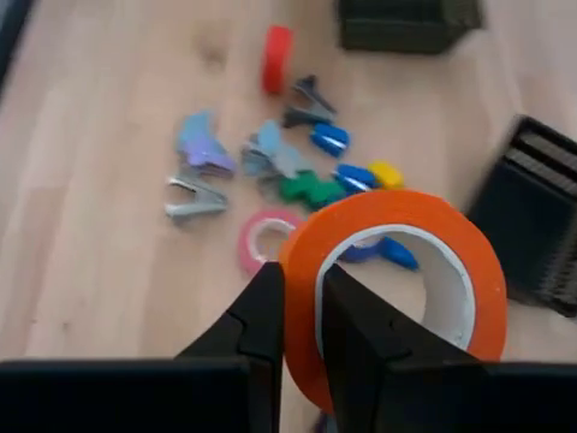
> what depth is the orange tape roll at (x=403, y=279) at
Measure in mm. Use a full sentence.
As far as I can tell, the orange tape roll at (x=403, y=279) is 361 mm from the camera.
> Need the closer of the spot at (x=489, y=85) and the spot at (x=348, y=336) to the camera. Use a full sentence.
Depth-wise, of the spot at (x=489, y=85) and the spot at (x=348, y=336), the nearer is the spot at (x=348, y=336).
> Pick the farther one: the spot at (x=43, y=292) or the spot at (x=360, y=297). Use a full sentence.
Between the spot at (x=43, y=292) and the spot at (x=360, y=297), the object deeper in the scene is the spot at (x=43, y=292).
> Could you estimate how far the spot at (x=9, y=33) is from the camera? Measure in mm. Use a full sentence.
The distance between the lens and the spot at (x=9, y=33) is 415 mm.
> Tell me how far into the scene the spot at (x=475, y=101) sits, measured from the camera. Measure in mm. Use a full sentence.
The distance from the camera to the spot at (x=475, y=101) is 440 mm.
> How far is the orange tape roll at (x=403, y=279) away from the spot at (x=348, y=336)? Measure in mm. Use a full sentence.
The orange tape roll at (x=403, y=279) and the spot at (x=348, y=336) sit about 300 mm from each other.
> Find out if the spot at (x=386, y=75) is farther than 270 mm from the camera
yes
